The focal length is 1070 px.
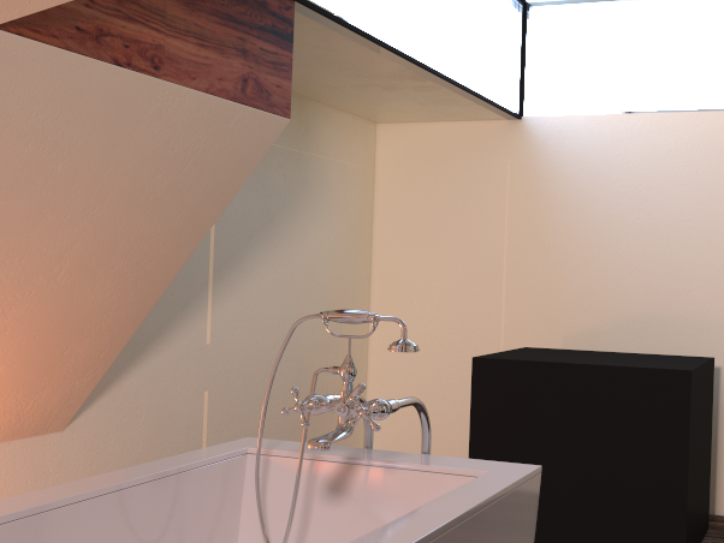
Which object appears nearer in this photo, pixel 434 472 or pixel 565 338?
pixel 434 472

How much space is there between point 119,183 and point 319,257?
7.98 ft

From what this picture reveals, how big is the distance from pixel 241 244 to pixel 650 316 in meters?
2.03

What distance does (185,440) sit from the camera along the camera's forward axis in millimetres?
4179

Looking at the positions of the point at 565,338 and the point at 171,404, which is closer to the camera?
the point at 171,404

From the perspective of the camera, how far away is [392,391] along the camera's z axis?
567cm

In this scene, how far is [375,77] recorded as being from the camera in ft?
14.5

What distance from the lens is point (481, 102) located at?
194 inches

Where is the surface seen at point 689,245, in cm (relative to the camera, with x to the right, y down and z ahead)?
(157, -12, 504)

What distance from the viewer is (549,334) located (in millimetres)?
5318

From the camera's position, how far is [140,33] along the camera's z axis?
2528 mm

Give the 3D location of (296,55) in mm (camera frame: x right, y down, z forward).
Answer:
(-246, -814, 4032)

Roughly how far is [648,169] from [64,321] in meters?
3.12

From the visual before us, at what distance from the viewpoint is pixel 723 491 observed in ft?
16.3

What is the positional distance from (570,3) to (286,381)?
93.5 inches

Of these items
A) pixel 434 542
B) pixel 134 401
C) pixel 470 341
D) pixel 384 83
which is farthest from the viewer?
pixel 470 341

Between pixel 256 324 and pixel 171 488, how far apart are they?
2279 mm

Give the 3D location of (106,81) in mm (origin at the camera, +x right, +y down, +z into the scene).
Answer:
(-580, -434, 2452)

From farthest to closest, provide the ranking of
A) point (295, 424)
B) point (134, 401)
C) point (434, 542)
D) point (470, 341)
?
point (470, 341) > point (295, 424) > point (134, 401) > point (434, 542)

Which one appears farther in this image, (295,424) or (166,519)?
(295,424)

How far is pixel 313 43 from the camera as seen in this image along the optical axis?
12.5ft

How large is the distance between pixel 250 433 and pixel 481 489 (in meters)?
2.53

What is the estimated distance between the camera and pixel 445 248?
18.2 feet
